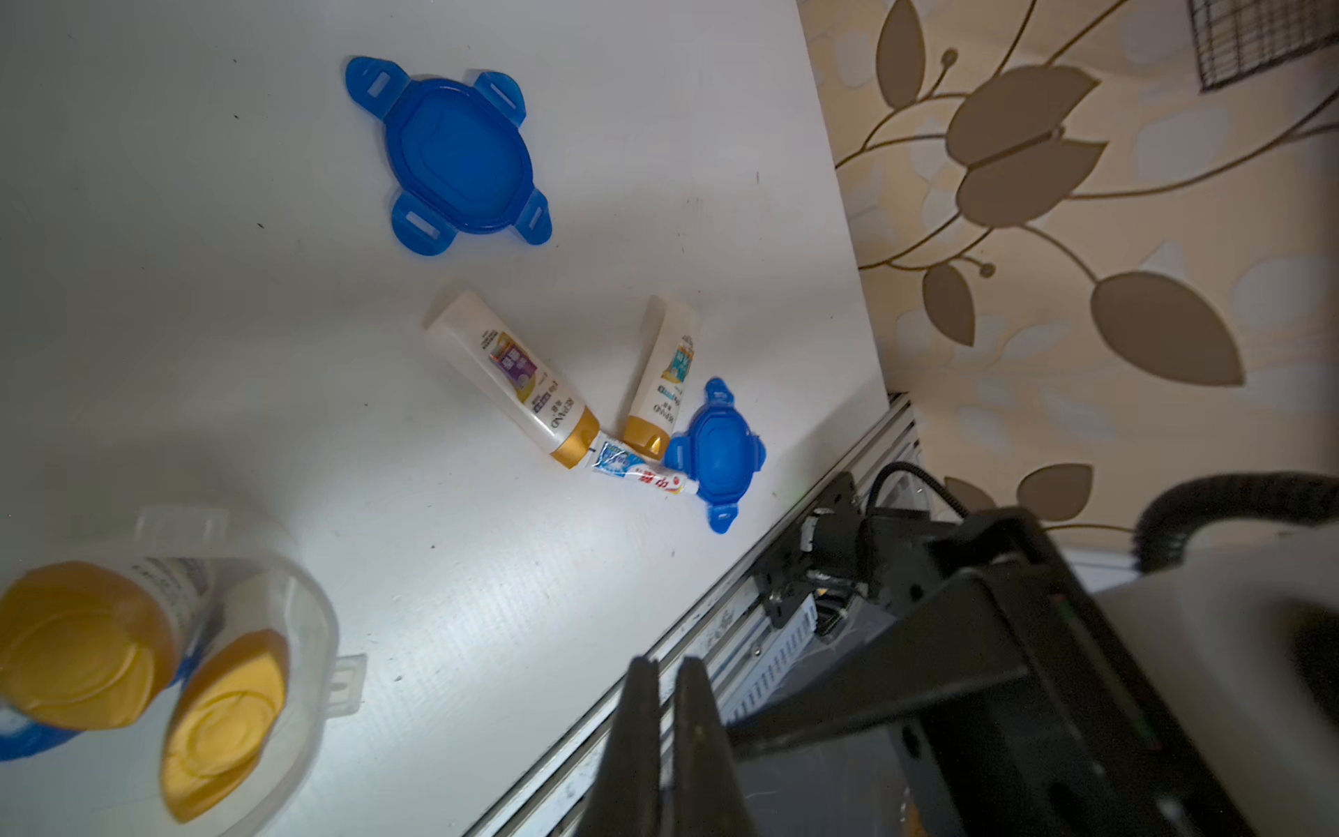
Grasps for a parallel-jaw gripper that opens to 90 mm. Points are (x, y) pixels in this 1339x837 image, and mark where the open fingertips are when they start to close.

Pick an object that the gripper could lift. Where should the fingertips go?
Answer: [[487, 423], [544, 352]]

